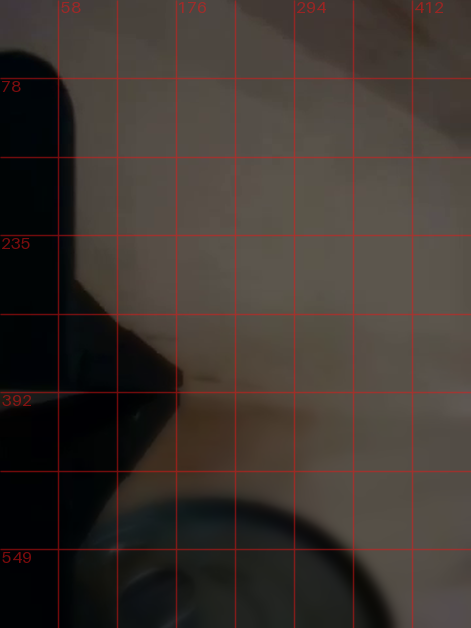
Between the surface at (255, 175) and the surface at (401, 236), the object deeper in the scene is the surface at (401, 236).
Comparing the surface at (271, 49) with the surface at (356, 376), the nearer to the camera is the surface at (271, 49).
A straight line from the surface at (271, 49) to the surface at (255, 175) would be 1.3 inches long.
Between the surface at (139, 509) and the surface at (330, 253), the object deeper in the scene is the surface at (330, 253).
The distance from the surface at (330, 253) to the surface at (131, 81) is 3.0 inches.
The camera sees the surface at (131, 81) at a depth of 4.1 inches.
